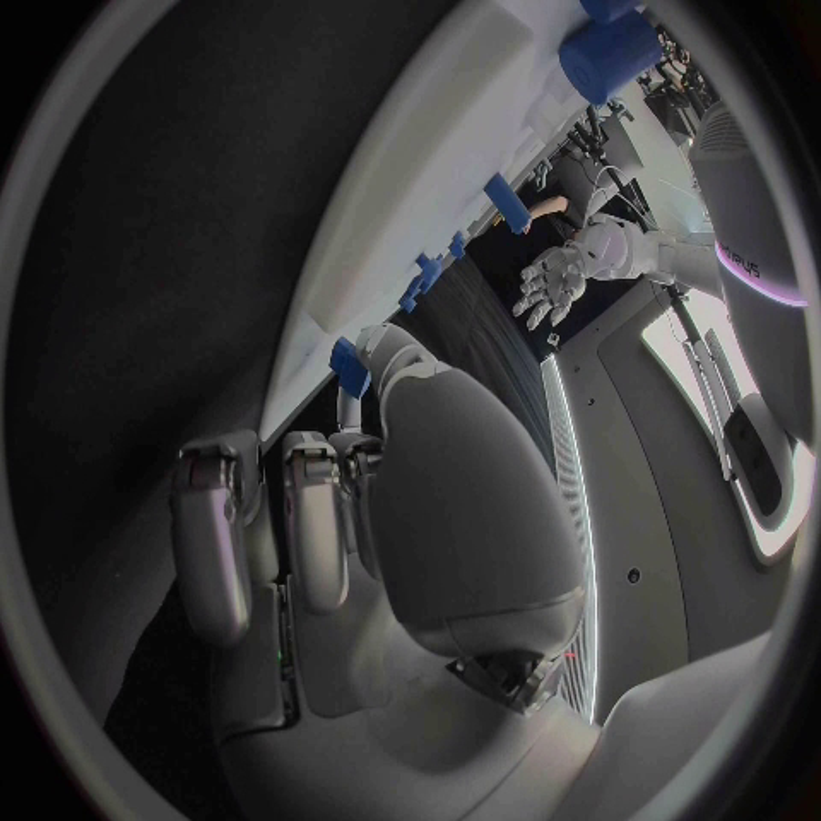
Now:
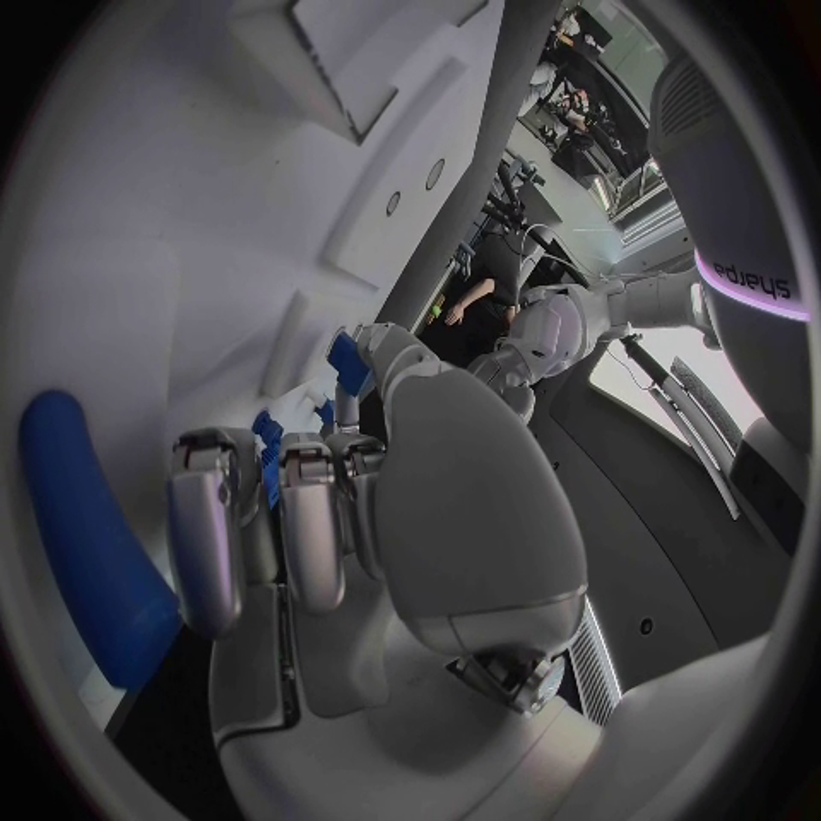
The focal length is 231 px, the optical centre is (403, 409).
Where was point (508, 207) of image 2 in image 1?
[591, 139]
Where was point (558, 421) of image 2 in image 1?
[603, 362]
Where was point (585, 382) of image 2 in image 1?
[637, 334]
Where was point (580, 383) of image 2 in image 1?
[632, 334]
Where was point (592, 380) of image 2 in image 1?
[644, 335]
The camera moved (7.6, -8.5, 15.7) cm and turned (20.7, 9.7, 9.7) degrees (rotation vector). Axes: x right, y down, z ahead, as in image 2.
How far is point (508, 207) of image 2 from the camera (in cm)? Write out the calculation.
Same point in image 1: (591, 139)
Lens distortion: too large to triangulate
Depth ≈ 58.2 cm
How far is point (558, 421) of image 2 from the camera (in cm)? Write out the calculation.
Same point in image 1: (603, 362)
Lens distortion: too large to triangulate
Depth ≈ 232.8 cm
